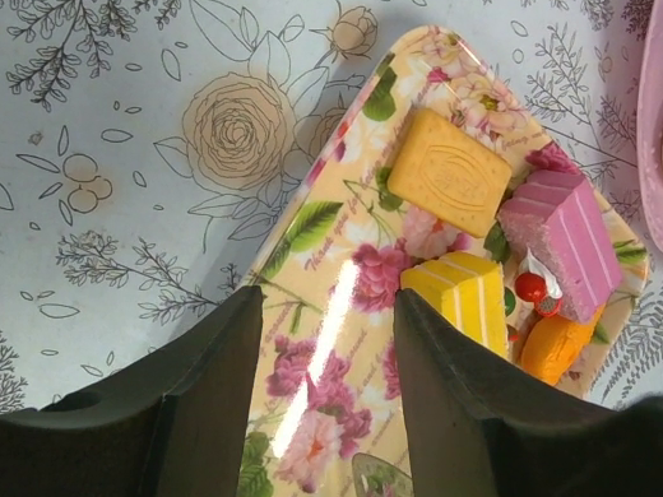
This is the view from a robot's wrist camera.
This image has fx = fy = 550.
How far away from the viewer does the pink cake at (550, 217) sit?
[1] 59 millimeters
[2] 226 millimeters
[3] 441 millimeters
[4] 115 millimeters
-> [2] 226 millimeters
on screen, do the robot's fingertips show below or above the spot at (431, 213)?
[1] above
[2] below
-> [2] below
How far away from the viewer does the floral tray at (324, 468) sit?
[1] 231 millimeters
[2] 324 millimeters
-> [1] 231 millimeters
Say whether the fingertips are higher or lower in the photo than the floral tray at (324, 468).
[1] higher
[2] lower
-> [1] higher
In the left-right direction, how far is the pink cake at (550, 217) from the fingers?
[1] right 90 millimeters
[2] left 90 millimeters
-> [1] right 90 millimeters
